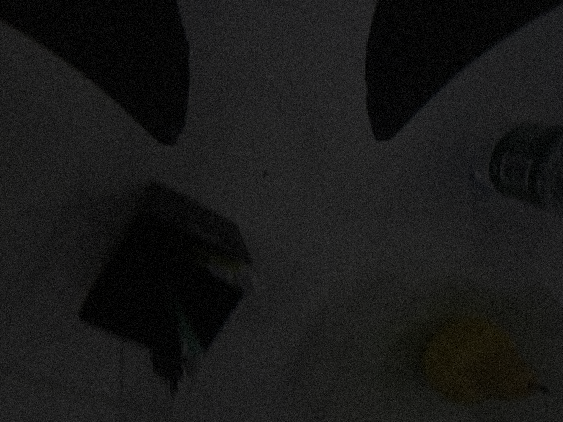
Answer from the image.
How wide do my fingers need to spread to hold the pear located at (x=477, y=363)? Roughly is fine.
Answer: 8 cm
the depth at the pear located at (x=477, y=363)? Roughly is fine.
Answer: 40 cm
